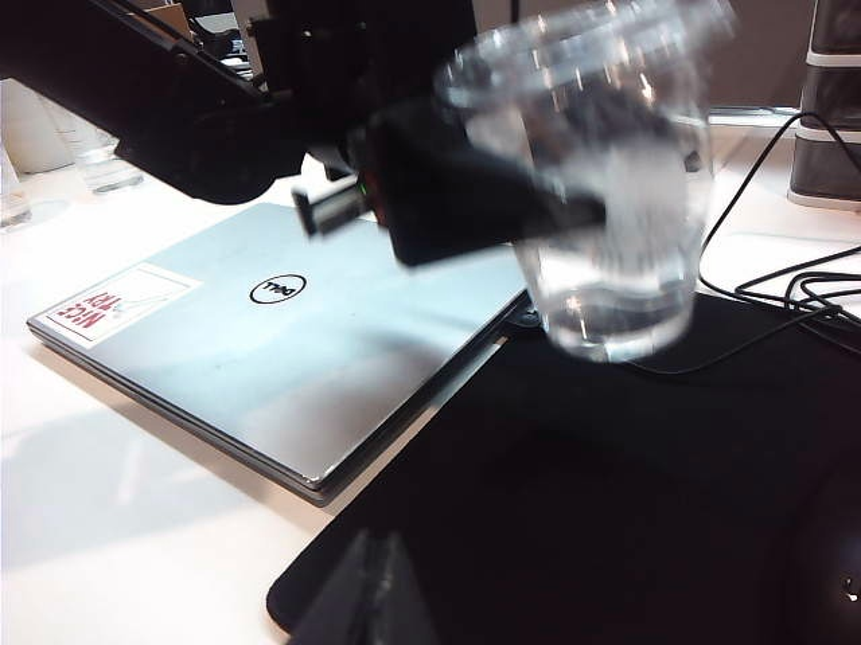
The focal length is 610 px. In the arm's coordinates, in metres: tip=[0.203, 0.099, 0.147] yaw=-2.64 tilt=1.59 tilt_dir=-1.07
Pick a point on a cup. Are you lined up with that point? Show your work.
Cup: at (587, 94)
Where the gripper would land if lowered straight down: below the image
Gap right in the image ≈ 0.057 m
Gap up in the image ≈ 0.135 m
Image right, in the arm's axes = (cos(yaw), sin(yaw)) = (cos(-2.64), sin(-2.64)) = (-0.877, -0.481)
Image up, in the arm's axes = (-sin(yaw), cos(yaw)) = (0.481, -0.877)
Move = gap right × image right + gap up × image up = 0.057 × (-0.877, -0.481) + 0.135 × (0.481, -0.877) = (0.015, -0.146) m
Target = tip + move = (0.203, 0.099) + (0.015, -0.146) = (0.218, -0.047) m
Distance to move = √(0.015² + (-0.146)²) = 0.147 m
Lined up (within 0.02 m)? 0.147 ≥ 0.02, so no
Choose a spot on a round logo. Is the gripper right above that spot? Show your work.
Round logo: at (276, 289)
Where the gripper would land if lowered straight down: below the image
Gap right in the image ≈ -0.127 m
Gap up in the image ≈ 0.318 m
Image right, in the arm's axes = (cos(yaw), sin(yaw)) = (cos(-2.64), sin(-2.64)) = (-0.877, -0.481)
Image up, in the arm's axes = (-sin(yaw), cos(yaw)) = (0.481, -0.877)
Move = gap right × image right + gap up × image up = -0.127 × (-0.877, -0.481) + 0.318 × (0.481, -0.877) = (0.264, -0.218) m
Target = tip + move = (0.203, 0.099) + (0.264, -0.218) = (0.467, -0.119) m
Distance to move = √(0.264² + (-0.218)²) = 0.342 m
Lined up (within 0.02 m)? 0.342 ≥ 0.02, so no
